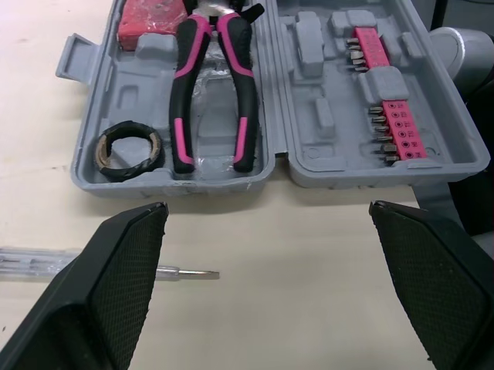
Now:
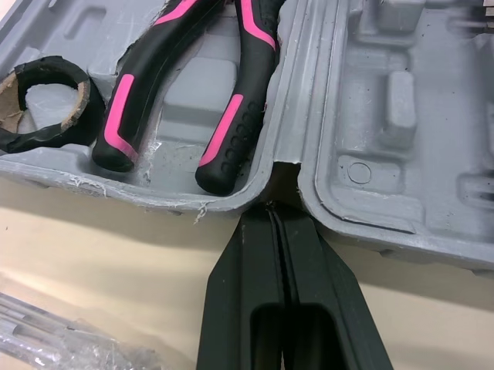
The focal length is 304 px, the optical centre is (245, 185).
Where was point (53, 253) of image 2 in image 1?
[41, 223]
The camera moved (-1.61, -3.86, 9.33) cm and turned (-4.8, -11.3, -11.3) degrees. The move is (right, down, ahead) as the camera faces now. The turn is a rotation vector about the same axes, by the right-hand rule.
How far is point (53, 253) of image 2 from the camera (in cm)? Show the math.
Same point in image 1: (41, 223)
Lens distortion: small
Corrected for the turn = (41, 223) rotated by (4.8, 11.3, 11.3) degrees = (118, 164)
Parallax in y = 164 - 253 = -89 px
Pixels from centre = 164 - 185 = -21 px
Depth = (focal length × move down - pixels from centre × move ahead) / parallax = (304 × (-3.86) - (-21) × 9.33) / (-89) = (-1173.44 - (-195.93)) / (-89) = -977.51 / (-89) = 11.0 cm
